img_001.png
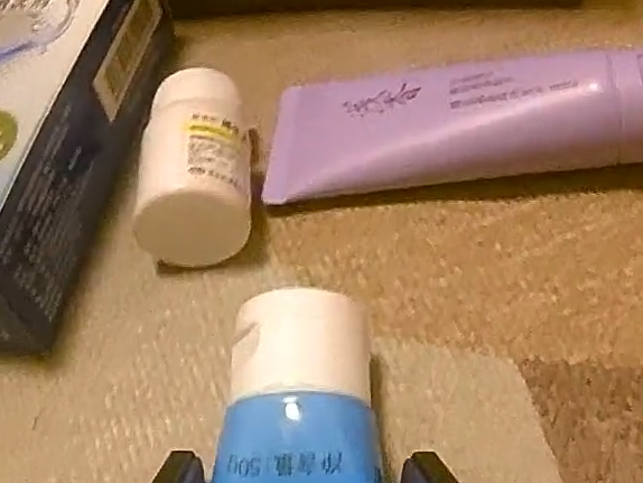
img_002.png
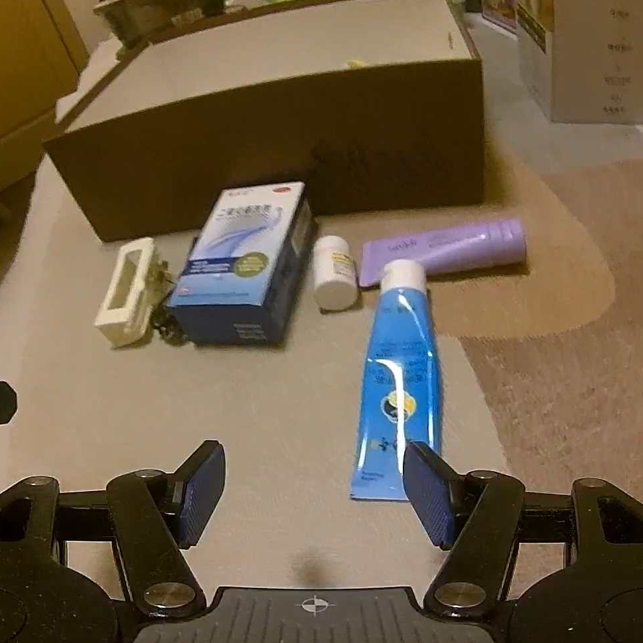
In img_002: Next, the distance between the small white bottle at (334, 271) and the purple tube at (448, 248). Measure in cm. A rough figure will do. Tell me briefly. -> Best guess: 7cm.
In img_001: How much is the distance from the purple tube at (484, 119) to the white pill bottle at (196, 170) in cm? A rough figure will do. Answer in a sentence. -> I get 7cm.
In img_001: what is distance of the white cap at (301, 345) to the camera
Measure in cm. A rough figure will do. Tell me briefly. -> Roughly 14cm.
